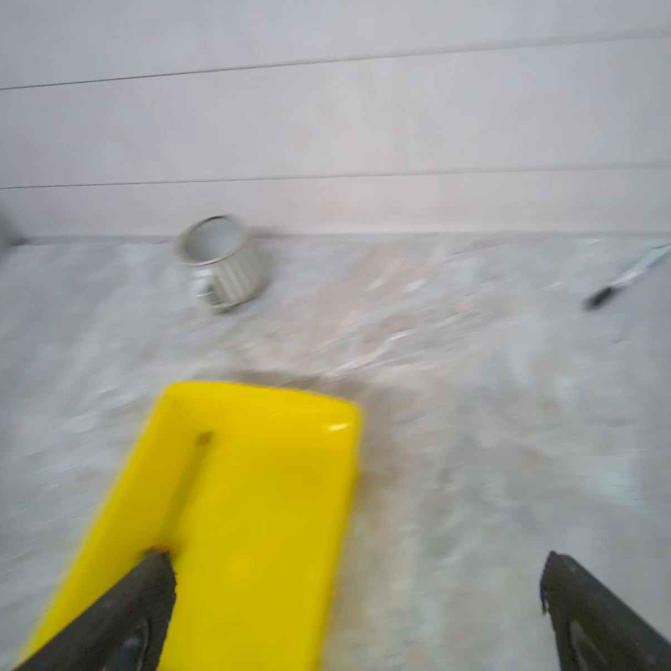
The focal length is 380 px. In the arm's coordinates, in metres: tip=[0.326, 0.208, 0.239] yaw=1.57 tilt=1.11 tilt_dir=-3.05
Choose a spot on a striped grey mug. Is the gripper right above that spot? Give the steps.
Striped grey mug: pixel (220, 261)
Where the gripper would land: (413, 615)
Offset right in the image ≈ -0.187 m
Offset up in the image ≈ 0.315 m
Image right, in the arm's axes = (cos(yaw), sin(yaw)) = (cos(1.57), sin(1.57)) = (0.001, 1.000)
Image up, in the arm's axes = (-sin(yaw), cos(yaw)) = (-1.000, 0.001)
Move = offset right × image right + offset up × image up = -0.187 × (0.001, 1.000) + 0.315 × (-1.000, 0.001) = (-0.315, -0.187) m
Target = tip + move = (0.326, 0.208) + (-0.315, -0.187) = (0.011, 0.021) m
Length of the move = √((-0.315)² + (-0.187)²) = 0.366 m
Lined up (within 0.02 m)? 0.366 ≥ 0.02, so no
